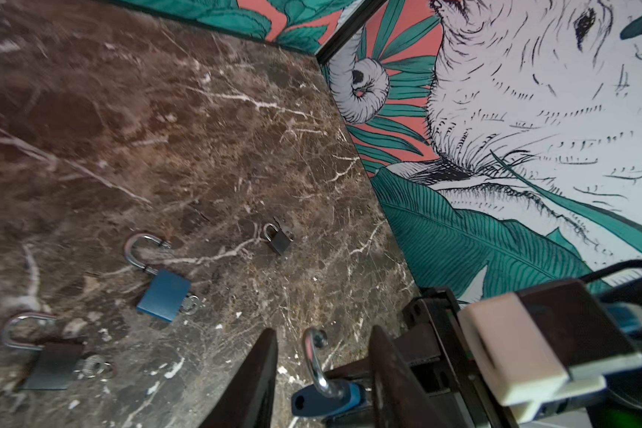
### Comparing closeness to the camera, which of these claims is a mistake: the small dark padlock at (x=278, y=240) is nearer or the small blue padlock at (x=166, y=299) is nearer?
the small dark padlock is nearer

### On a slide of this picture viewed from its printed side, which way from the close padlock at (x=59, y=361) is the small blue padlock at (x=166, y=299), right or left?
right

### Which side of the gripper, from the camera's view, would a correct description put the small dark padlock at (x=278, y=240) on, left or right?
left

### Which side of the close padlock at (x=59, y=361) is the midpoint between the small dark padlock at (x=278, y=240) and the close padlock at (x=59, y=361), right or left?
right

